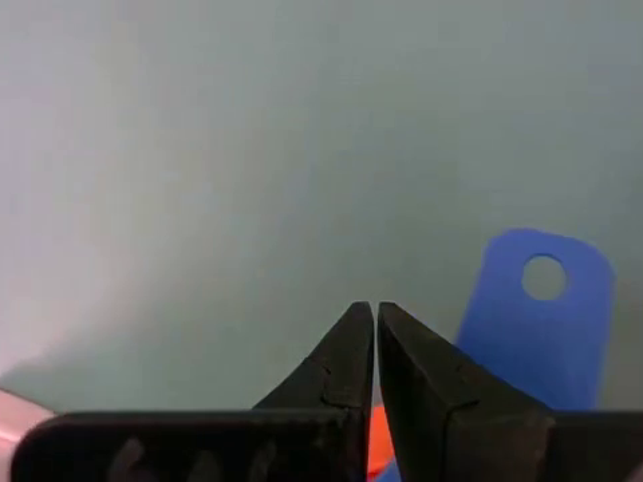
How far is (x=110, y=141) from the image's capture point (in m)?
0.18

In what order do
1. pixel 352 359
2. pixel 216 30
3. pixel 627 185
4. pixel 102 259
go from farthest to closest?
pixel 102 259 → pixel 216 30 → pixel 627 185 → pixel 352 359

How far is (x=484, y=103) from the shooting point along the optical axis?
133mm

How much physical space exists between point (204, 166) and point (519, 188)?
112 mm

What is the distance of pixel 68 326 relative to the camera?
203 mm

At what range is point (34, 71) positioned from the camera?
0.18 metres

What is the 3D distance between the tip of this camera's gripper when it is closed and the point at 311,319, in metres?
0.06

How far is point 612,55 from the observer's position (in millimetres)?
121

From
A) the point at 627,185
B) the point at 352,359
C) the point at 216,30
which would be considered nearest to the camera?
the point at 352,359

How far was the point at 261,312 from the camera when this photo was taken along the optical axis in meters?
0.17

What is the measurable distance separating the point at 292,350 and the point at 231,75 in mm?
105

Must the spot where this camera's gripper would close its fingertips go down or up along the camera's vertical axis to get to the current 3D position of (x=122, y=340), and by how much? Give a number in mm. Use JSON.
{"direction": "down", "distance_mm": 24}

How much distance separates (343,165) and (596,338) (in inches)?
3.97

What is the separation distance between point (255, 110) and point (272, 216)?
0.126 feet

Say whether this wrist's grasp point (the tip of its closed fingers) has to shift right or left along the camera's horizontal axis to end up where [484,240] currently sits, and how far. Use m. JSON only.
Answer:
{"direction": "right", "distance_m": 0.040}

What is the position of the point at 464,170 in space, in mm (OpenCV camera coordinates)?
(46, -23, 139)

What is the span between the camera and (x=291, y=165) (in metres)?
0.16

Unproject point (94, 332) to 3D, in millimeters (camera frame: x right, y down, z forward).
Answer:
(-103, 42, 199)

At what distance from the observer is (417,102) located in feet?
0.46

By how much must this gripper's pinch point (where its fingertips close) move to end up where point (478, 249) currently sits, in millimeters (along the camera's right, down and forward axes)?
(39, -17, 33)

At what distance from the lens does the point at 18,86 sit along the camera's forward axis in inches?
7.28

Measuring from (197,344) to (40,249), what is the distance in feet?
0.28

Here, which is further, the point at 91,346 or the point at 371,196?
the point at 91,346

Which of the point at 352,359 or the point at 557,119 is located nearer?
the point at 352,359

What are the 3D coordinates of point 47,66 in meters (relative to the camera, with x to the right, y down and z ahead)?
(-0.111, -0.071, 0.179)

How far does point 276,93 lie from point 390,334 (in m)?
0.10

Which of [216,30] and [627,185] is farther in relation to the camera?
[216,30]
